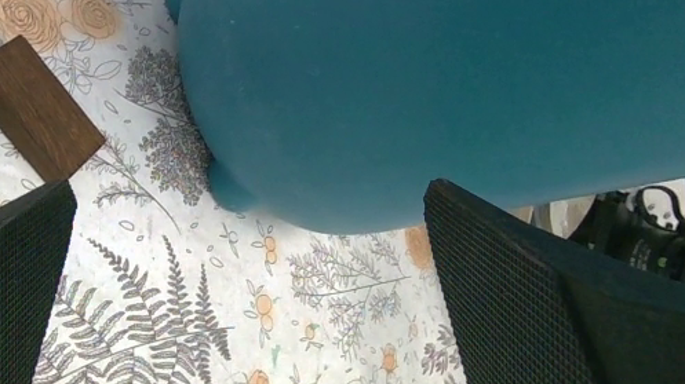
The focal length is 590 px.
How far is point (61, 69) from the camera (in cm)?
28.0
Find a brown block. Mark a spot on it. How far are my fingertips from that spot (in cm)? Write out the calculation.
Where the fingertips would meet: at (250, 185), depth ~ 14.9 cm
Brown block: at (10, 83), depth ~ 24.2 cm
Forward = object depth - fingertip depth = 24.2 - 14.9 = 9.3 cm
Right of the fingertips ~ -10.0 cm
Down from the fingertips ~ -3.0 cm
Straight-line distance = sqrt(forward**2 + right**2 + down**2) = sqrt(9.3**2 + (-10.0)**2 + (-3.0)**2) = 14.0 cm
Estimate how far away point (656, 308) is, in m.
0.066
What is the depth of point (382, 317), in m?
0.421
